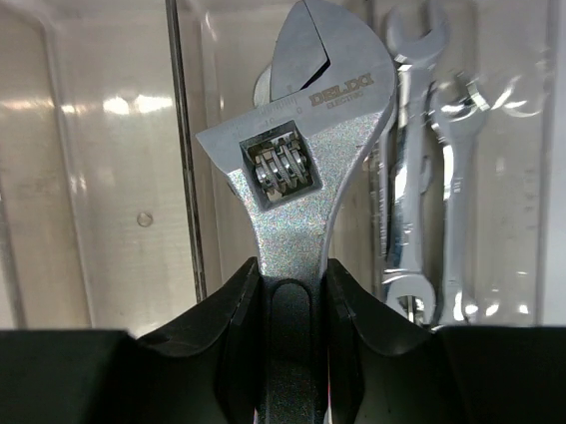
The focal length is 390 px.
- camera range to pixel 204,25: 20.5 cm
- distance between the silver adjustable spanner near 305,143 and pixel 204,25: 12.6 cm
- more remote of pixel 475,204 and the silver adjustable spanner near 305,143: pixel 475,204
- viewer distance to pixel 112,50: 20.6 cm
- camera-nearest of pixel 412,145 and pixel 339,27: pixel 339,27
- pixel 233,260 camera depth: 23.0 cm
